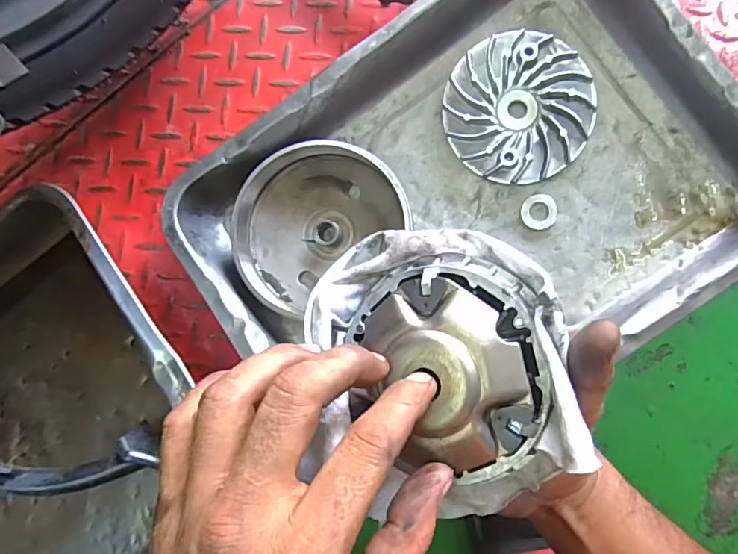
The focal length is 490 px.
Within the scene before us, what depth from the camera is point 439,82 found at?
386 mm

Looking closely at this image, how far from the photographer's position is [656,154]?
35.3 centimetres

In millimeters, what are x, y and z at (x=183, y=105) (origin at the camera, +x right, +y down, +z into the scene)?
(-156, -146, 429)

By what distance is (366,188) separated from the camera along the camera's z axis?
0.40 meters

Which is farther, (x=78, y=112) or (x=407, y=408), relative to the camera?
(x=78, y=112)

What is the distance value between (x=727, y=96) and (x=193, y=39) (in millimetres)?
420

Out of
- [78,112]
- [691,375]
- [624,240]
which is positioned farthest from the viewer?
[691,375]

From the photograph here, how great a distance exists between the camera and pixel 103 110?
440 millimetres

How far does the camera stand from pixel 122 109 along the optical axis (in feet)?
1.44

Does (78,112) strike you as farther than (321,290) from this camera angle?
Yes

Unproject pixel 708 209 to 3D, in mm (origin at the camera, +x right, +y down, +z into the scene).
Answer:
(255, -50, 342)

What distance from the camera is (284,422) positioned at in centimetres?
17.9

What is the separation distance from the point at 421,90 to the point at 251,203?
0.530 feet

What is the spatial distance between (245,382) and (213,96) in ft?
1.02

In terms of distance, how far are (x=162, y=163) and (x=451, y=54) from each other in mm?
258

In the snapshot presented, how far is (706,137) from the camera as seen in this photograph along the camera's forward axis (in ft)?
1.10

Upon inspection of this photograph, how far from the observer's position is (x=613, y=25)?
355mm

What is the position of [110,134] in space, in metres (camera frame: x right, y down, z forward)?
(-0.218, -0.122, 0.439)

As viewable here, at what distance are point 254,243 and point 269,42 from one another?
6.88 inches

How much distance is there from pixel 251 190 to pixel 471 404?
239mm

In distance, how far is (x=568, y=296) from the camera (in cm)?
36.6

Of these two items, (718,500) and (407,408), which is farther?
(718,500)

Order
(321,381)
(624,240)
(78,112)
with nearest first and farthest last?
(321,381) → (624,240) → (78,112)
